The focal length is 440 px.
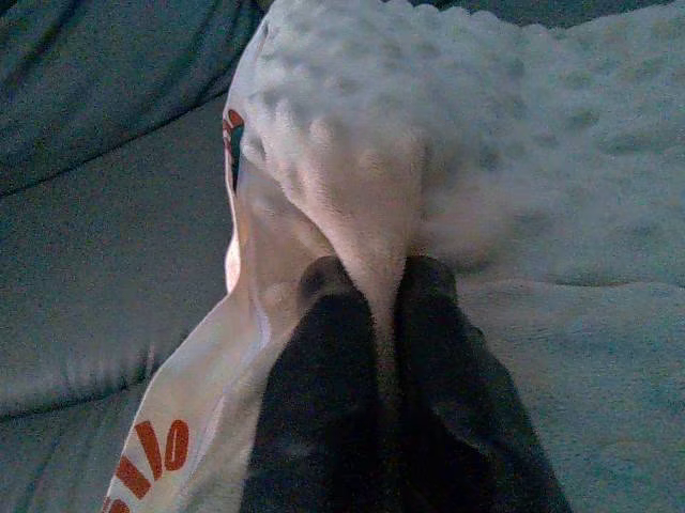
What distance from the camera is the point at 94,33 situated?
40.5 centimetres

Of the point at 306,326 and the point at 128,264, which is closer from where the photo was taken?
the point at 306,326

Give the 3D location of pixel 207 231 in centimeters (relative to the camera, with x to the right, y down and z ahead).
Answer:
(-10.7, -1.9, 33.1)

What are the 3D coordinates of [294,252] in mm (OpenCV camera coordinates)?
(-13, -1, 109)

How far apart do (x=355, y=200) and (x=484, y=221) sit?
0.111 ft

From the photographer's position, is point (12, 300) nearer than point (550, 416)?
No

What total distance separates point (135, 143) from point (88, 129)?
0.164ft

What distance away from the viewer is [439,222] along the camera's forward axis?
0.11m

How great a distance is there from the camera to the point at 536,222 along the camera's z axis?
107 millimetres

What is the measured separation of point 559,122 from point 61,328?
0.36 m

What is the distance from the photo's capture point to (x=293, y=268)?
10.9 centimetres

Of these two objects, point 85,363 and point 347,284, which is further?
point 85,363

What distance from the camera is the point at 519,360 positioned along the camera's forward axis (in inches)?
3.28

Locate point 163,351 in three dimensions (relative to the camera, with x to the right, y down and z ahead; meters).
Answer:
(-0.121, 0.063, 0.284)

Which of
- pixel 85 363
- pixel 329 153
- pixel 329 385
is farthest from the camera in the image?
pixel 85 363

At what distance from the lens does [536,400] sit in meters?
0.08

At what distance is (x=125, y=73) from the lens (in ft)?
1.39

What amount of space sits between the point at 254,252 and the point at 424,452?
0.07 meters

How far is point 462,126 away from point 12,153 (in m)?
0.54

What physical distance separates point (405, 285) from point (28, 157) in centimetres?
54.7

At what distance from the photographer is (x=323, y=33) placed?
0.15 m

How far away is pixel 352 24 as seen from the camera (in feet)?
0.50

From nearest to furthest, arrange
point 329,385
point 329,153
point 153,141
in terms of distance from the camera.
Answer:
point 329,385, point 329,153, point 153,141
